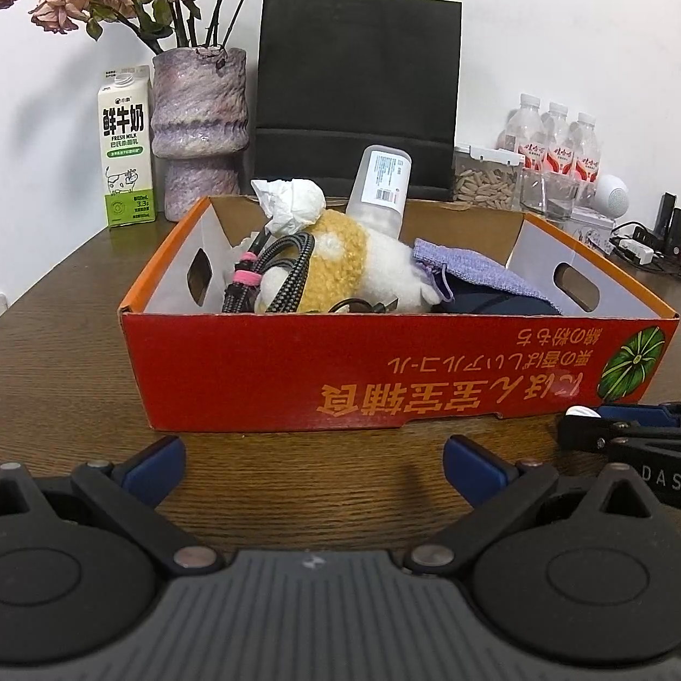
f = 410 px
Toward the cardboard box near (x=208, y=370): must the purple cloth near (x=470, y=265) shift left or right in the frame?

left

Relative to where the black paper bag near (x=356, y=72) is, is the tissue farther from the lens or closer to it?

closer

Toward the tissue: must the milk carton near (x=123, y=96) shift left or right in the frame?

right

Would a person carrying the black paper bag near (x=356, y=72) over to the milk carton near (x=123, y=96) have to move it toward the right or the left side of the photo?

left

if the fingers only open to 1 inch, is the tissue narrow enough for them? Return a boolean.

false

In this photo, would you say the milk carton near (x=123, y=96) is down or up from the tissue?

up

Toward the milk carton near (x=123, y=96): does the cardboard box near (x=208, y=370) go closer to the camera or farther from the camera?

farther

